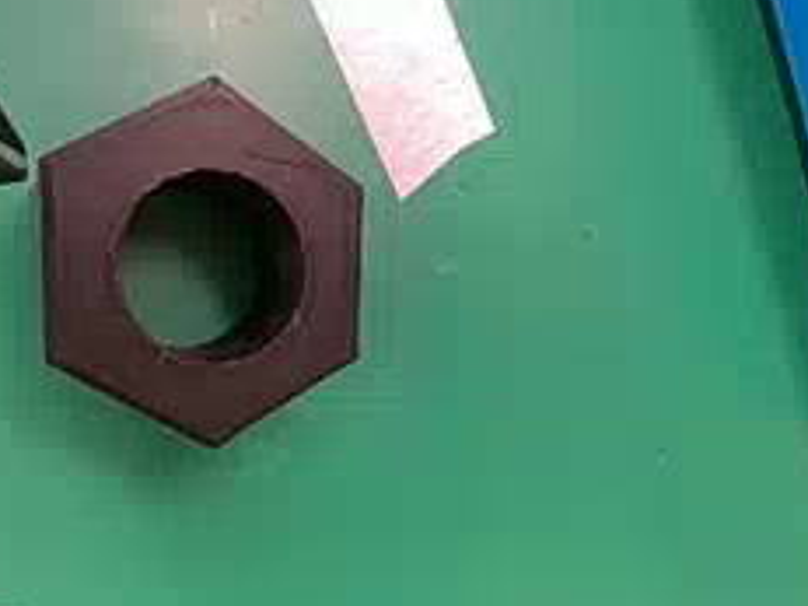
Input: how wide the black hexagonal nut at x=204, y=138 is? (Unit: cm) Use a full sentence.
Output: The breadth of the black hexagonal nut at x=204, y=138 is about 8.3 centimeters.
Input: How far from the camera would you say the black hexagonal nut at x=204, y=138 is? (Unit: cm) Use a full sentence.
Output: The z-distance from the camera to the black hexagonal nut at x=204, y=138 is 19.6 centimeters.
